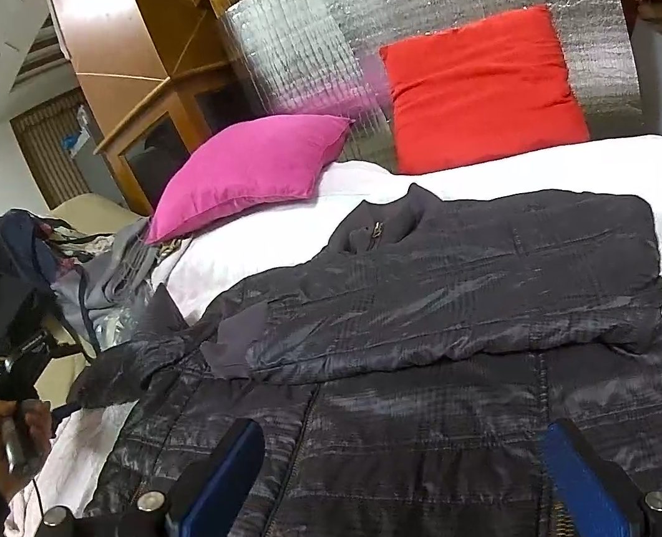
Which one is closer to the lens, the pink pillow at pixel (251, 167) or the dark quilted jacket at pixel (425, 435), in this image? Format: JSON
Answer:
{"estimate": "dark quilted jacket"}
Which one is closer to the lens, pixel (495, 217) or pixel (593, 28), in this image? Format: JSON
Answer:
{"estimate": "pixel (495, 217)"}
Which one is closer to the lens, pixel (82, 361) or pixel (484, 221), in this image? Format: JSON
Answer:
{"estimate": "pixel (484, 221)"}
Which one is closer to the lens, pixel (561, 128) or pixel (445, 420), in this image? Format: JSON
Answer:
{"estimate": "pixel (445, 420)"}
I'd like to know the distance between the dark quilted jacket at pixel (425, 435) and the pink pillow at pixel (251, 167). [millimeters] Format: JSON
Answer:
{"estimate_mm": 559}
What is the direct line distance between pixel (445, 420) and pixel (82, 361) in millimeters? Format: JSON
Answer:
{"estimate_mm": 778}
